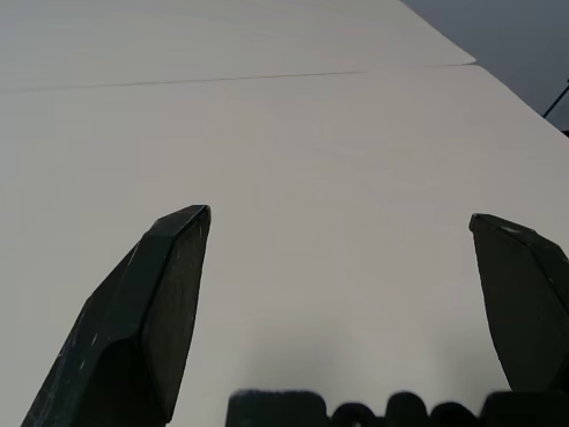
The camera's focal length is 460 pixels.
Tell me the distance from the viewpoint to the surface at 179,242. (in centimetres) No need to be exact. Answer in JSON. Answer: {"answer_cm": 9}
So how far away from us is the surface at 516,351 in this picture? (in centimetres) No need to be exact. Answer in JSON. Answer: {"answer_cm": 9}
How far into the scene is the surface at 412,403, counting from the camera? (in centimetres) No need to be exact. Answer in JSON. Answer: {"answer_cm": 6}
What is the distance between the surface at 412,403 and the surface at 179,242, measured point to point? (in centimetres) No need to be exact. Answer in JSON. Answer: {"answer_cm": 5}
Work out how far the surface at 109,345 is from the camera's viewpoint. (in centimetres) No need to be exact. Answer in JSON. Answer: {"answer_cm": 7}
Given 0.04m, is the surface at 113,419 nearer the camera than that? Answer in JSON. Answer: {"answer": false}
